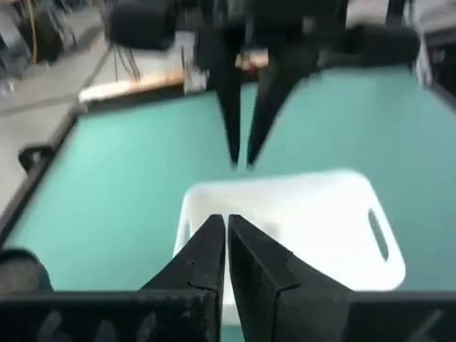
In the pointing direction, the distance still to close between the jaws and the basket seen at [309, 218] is 230 mm.
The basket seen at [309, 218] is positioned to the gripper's right.
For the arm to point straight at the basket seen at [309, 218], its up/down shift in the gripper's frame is 120 mm down.
